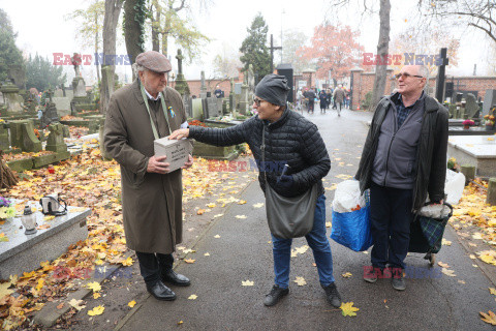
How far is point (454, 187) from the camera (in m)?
3.213
